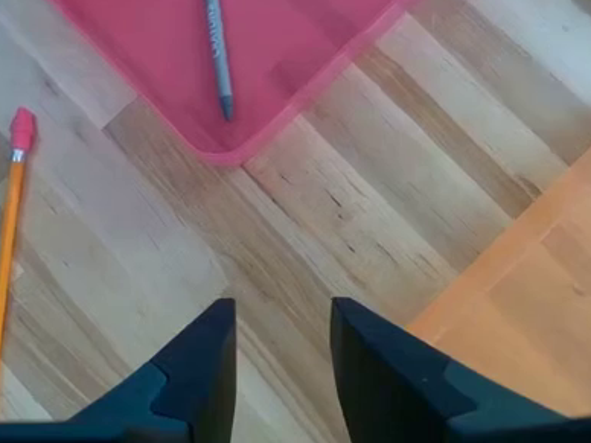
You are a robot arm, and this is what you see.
Input: closer one? the surface at (x=139, y=404) / the pink bin at (x=250, y=34)
Output: The surface at (x=139, y=404).
Input: Depth to the surface at (x=521, y=294), please. (in cm) A rough figure will do.
Output: 29 cm.
Input: How far are the pink bin at (x=250, y=34) and the surface at (x=139, y=404) from each other? (in cm) A rough figure will do.
Output: 27 cm.
Input: i need the depth for the surface at (x=156, y=15)
(in cm) A rough figure will do.
Output: 29 cm.
Input: Depth to the surface at (x=430, y=177), please. (in cm) A rough figure will do.
Output: 29 cm.
Input: depth from camera for the surface at (x=12, y=300)
(in cm) A rough figure will do.
Output: 26 cm.
Input: Along the viewing direction, how far away is the surface at (x=26, y=236)? (in cm) A rough figure will do.
Output: 27 cm.
